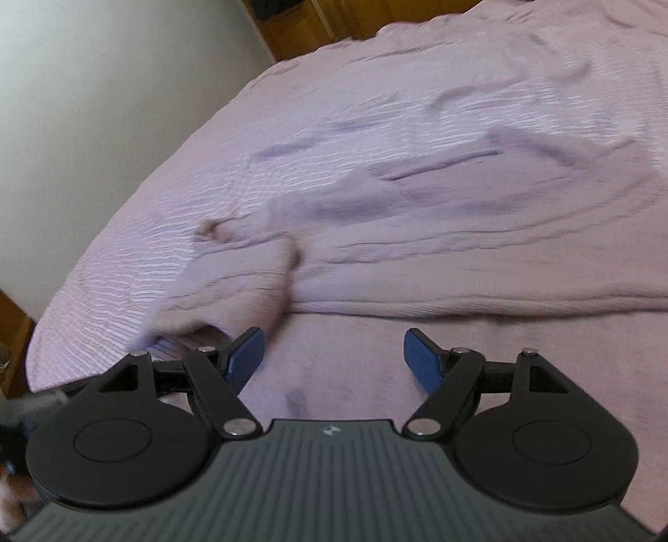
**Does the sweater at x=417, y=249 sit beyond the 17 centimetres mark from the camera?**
yep

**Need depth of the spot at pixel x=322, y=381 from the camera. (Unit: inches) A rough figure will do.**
Maybe 9 inches.

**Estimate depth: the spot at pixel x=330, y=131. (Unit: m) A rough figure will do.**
I'd estimate 0.50 metres.

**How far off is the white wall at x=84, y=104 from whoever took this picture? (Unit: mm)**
It's 1219 millimetres away.

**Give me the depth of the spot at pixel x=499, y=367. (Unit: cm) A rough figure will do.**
Approximately 9 centimetres.

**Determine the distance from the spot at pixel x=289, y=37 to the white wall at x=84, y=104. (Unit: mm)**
Close to 2122 millimetres.

